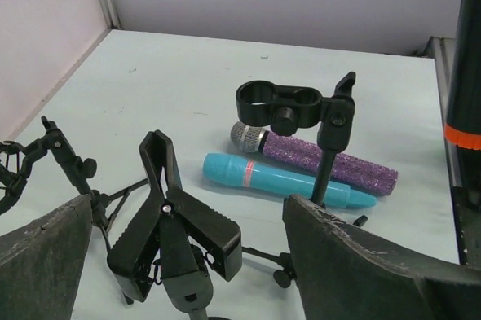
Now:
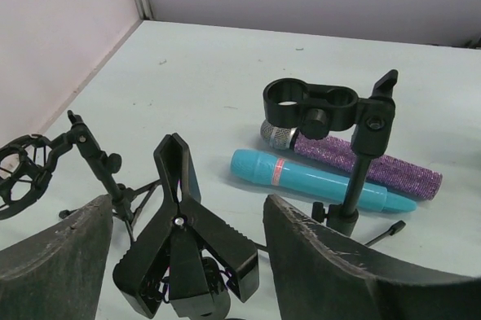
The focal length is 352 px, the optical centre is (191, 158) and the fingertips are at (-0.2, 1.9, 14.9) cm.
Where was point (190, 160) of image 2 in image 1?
[173, 154]
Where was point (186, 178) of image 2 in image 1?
[171, 169]
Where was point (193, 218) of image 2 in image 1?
[179, 205]
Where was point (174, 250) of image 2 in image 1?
[164, 235]
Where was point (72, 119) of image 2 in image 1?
[47, 125]
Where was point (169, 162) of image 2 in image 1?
[153, 157]
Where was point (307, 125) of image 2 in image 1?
[278, 123]
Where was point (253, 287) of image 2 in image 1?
[237, 266]
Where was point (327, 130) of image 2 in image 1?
[295, 127]
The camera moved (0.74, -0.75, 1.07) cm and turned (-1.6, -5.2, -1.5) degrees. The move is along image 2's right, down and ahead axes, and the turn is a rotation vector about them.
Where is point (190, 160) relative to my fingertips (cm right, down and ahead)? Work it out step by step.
Same point in image 1: (173, 154)
Lens distortion: small
With the camera's turn undone = (173, 154) rotated by (1.6, 5.2, 1.5) degrees = (205, 144)
Disparity in y = 144 - 160 = -16 px
Pixels from centre = 144 - 158 = -14 px
Depth = (focal length * move down - pixels from centre * move ahead) / disparity = (352 * (-0.75) - (-14) * 1.07) / (-16) = (-264 - (-14.98)) / (-16) = -249.02 / (-16) = 15.6 cm
Right of the camera = (x - centre x) * depth / focal length = (190 - 191) * 15.6 / 352 = 0.0 cm
Down from the camera = (y - centre y) * depth / focal length = (160 - 158) * 15.6 / 352 = 0.1 cm
From the fingertips = (right, down, depth) - fingertips = (0.0, 0.1, 15.6) - (-0.2, 1.9, 14.9) = (0.2, -1.8, 0.7) cm
Between the fingers? no
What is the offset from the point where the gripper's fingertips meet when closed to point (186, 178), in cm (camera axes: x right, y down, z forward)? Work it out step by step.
Same point in image 1: (171, 169)
Lens distortion: small
With the camera's turn undone = (171, 169) rotated by (1.6, 5.2, 1.5) degrees = (203, 159)
Disparity in y = 159 - 178 = -19 px
Pixels from centre = 159 - 158 = 1 px
Depth = (focal length * move down - pixels from centre * move ahead) / disparity = (352 * (-0.75) - 1 * 1.07) / (-19) = (-264 - 1.07) / (-19) = -265.07 / (-19) = 14.0 cm
Right of the camera = (x - centre x) * depth / focal length = (186 - 191) * 14.0 / 352 = -0.2 cm
Down from the camera = (y - centre y) * depth / focal length = (178 - 158) * 14.0 / 352 = 0.8 cm
From the fingertips = (right, down, depth) - fingertips = (-0.2, 0.8, 14.0) - (-0.2, 1.9, 14.9) = (0.0, -1.1, -0.9) cm
Between the fingers? maybe
